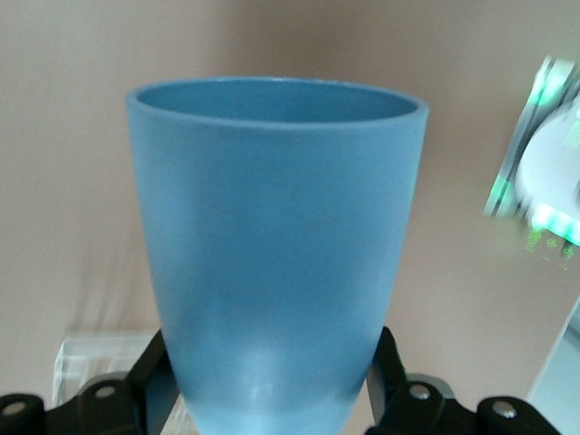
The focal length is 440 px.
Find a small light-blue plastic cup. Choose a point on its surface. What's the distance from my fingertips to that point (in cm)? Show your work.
Where the fingertips would meet: pixel (275, 344), depth ≈ 16.4 cm
Small light-blue plastic cup: pixel (275, 183), depth ≈ 9.0 cm
Forward = object depth - fingertip depth = 9.0 - 16.4 = -7.4 cm
Right of the fingertips ≈ 0.5 cm
Down from the fingertips ≈ -6.1 cm
Total distance = √(forward² + right² + down²) = √((-7.4)² + 0.5² + (-6.1)²) = 9.6 cm
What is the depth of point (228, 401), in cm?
11.7
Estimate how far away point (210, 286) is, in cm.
10.2
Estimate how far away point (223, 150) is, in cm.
8.7
